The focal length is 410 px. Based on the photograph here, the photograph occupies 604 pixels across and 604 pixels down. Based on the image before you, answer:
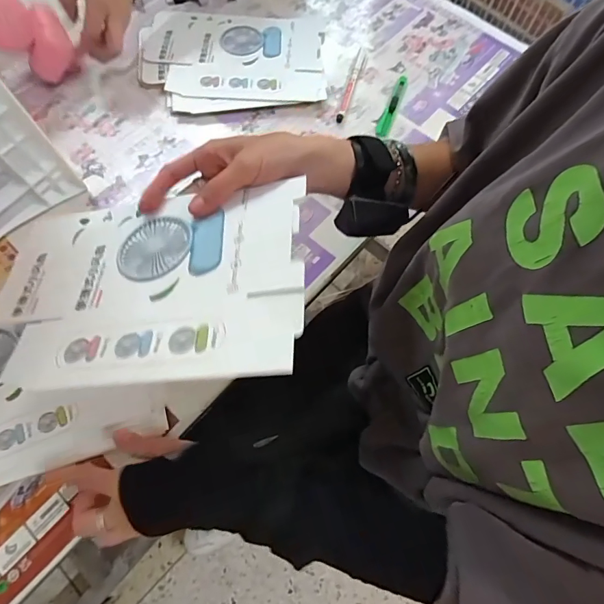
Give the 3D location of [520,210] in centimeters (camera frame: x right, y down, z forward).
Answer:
(13.8, -5.8, 25.6)

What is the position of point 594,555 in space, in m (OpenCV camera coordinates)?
(0.162, 0.141, 0.225)

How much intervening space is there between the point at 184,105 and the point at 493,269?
0.48 m

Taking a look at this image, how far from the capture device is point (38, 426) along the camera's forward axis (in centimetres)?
39.5

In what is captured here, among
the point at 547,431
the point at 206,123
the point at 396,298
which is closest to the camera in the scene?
the point at 547,431

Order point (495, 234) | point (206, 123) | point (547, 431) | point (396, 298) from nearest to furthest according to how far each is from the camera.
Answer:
1. point (547, 431)
2. point (495, 234)
3. point (396, 298)
4. point (206, 123)

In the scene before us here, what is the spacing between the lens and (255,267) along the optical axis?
0.29m

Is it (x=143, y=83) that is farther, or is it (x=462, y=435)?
(x=143, y=83)

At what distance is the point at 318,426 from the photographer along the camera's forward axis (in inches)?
20.23

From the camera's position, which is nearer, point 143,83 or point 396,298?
point 396,298

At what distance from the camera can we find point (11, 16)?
1.736 ft

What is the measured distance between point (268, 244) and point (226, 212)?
0.173 ft

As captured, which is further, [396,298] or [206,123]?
[206,123]

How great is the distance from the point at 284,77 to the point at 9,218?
0.40m

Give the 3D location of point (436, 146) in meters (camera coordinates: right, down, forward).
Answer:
(0.137, -0.158, 0.414)

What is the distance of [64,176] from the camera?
48.6 centimetres

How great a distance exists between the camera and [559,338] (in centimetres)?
22.7

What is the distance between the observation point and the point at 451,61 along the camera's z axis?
0.61m

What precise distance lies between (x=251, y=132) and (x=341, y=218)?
0.883 ft

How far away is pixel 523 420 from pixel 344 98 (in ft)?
1.61

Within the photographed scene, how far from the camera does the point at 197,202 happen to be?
12.71 inches

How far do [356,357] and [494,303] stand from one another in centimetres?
32.1

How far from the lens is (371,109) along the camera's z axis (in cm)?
57.1
